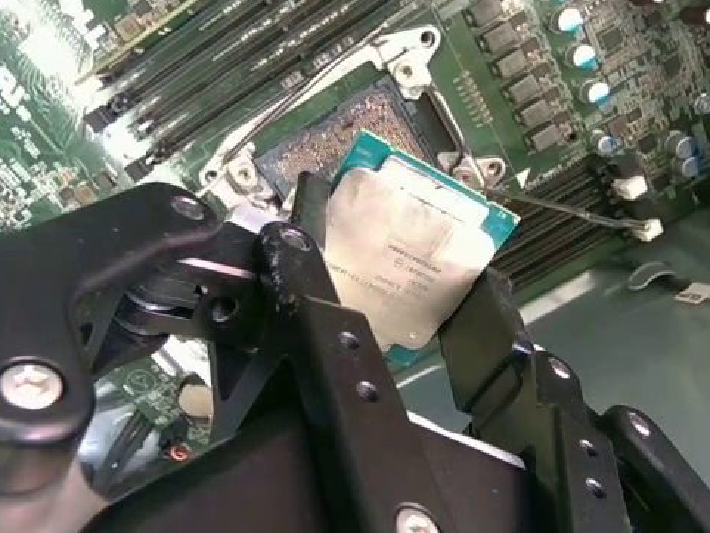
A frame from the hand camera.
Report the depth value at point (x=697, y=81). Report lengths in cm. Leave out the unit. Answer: 22.5
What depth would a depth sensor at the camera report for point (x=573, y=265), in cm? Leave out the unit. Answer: 25.4
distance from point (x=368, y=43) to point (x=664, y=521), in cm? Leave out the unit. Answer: 17.3
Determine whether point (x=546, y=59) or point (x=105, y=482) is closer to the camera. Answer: point (x=546, y=59)
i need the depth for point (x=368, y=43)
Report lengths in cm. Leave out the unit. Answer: 21.0
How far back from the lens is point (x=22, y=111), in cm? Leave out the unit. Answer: 21.2
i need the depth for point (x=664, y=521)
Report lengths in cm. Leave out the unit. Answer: 9.9
